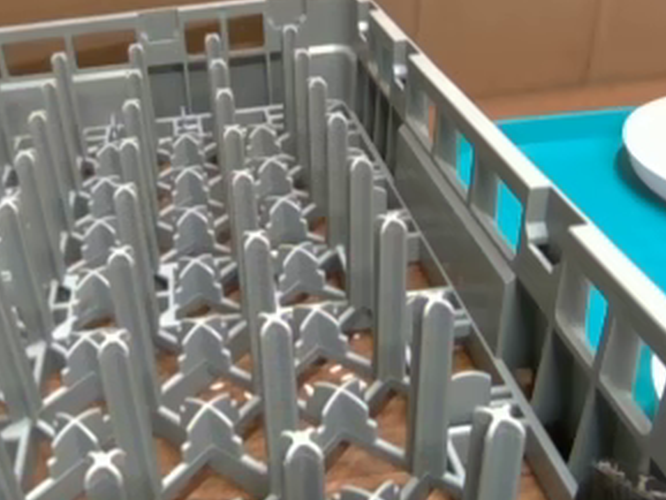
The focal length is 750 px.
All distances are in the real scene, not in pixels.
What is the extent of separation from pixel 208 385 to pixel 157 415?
34mm

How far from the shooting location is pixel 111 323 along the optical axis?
1.249ft

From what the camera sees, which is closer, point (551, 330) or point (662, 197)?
point (551, 330)

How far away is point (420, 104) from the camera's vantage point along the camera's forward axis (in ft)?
1.383

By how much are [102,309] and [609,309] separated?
23.9 centimetres

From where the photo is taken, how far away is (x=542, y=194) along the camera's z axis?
0.966ft

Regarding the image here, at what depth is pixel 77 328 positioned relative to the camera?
0.367m

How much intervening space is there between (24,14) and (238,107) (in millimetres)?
185

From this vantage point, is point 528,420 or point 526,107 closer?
point 528,420

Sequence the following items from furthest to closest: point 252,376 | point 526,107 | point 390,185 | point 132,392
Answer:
point 526,107 → point 390,185 → point 252,376 → point 132,392

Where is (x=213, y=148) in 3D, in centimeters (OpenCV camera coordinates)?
(-8.7, -7.3, 53.0)

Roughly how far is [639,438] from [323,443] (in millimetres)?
113

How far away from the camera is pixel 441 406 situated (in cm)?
27.5

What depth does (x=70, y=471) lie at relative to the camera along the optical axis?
278 millimetres

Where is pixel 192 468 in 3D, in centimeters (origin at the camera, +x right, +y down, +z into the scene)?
(-5.5, 8.5, 28.9)

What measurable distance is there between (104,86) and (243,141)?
12.7cm

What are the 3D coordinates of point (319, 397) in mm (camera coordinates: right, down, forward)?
(-7, 61, 314)

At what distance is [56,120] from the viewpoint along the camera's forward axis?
1.712 feet

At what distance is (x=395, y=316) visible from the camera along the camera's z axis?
31.8 cm

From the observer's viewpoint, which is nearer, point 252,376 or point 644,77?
point 252,376

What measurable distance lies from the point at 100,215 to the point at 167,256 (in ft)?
0.219

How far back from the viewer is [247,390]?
336 mm

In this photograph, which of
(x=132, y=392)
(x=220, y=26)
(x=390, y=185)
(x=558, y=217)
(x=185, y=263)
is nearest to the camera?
(x=132, y=392)
